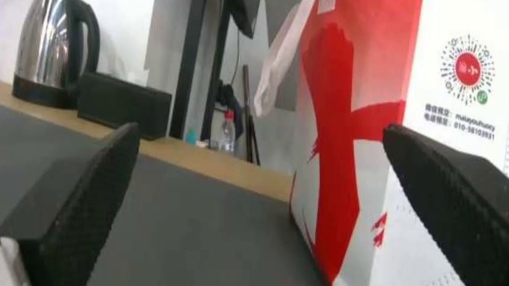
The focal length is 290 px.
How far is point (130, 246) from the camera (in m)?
0.311
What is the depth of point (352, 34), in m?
0.318
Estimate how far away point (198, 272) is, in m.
0.309
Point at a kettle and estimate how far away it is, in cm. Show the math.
Location: (49, 67)
Edge pixels: (20, 40), (98, 54)
Apparent size = √((98 - 20)² + (54 - 40)²) = 79 px
Actual size ≈ 20.0 cm
Distance = focal length · actual size / apparent size = 290 · 20.0 / 79 = 73.4 cm
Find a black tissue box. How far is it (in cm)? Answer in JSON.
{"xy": [111, 102], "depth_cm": 76.6}
